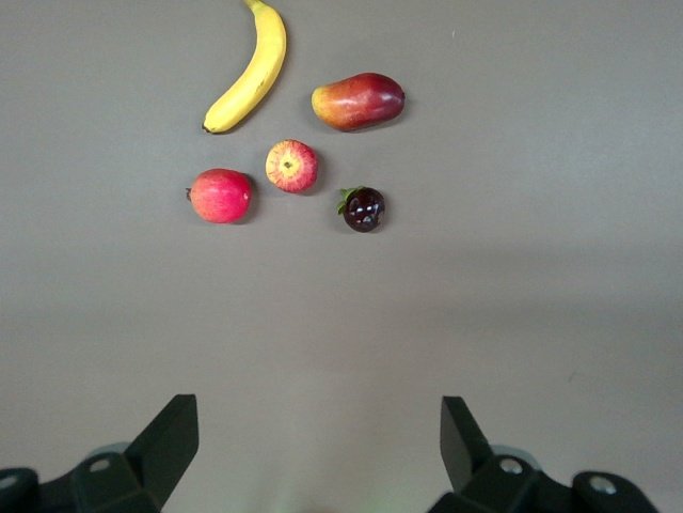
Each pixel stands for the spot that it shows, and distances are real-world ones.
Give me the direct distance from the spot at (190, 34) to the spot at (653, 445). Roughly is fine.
Roughly 92 cm
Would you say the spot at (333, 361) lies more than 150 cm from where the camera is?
No
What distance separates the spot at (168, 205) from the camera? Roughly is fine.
Roughly 62 cm
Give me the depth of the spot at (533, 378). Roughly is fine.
Roughly 63 cm
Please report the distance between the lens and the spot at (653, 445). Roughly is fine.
Roughly 64 cm
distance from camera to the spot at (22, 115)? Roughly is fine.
Roughly 60 cm
